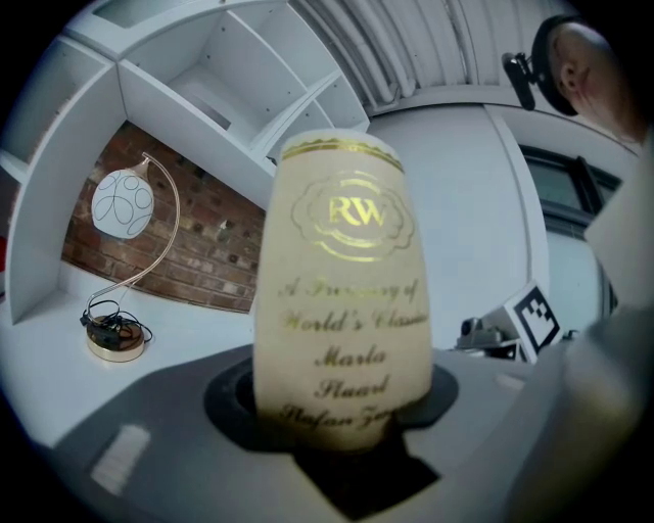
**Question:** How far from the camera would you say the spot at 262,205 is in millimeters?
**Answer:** 539 mm

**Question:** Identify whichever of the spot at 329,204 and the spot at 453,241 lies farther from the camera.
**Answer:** The spot at 453,241

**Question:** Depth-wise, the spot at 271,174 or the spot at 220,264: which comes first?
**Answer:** The spot at 271,174

